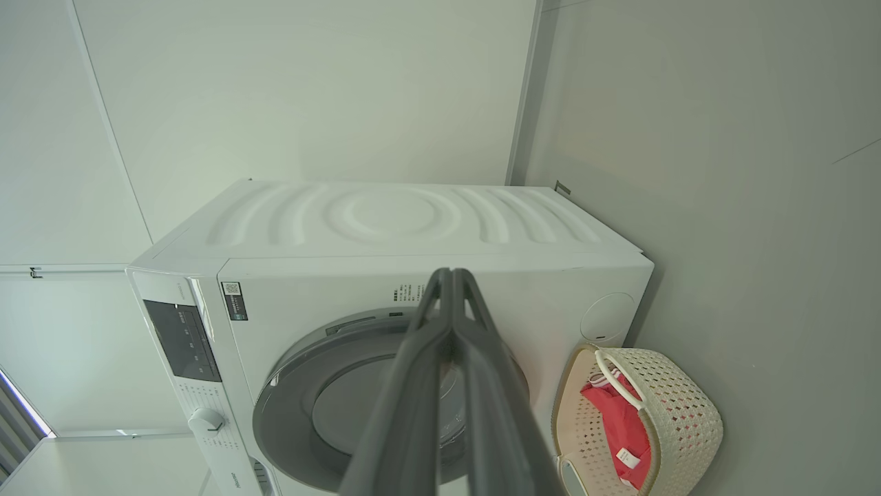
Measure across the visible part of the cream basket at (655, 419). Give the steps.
Real size: about 27.2 cm
Edges: (553, 419), (720, 419)
Apparent size = 720 - 553 = 167 px
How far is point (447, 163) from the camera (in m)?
1.054
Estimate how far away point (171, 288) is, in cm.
47.9
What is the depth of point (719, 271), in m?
0.492
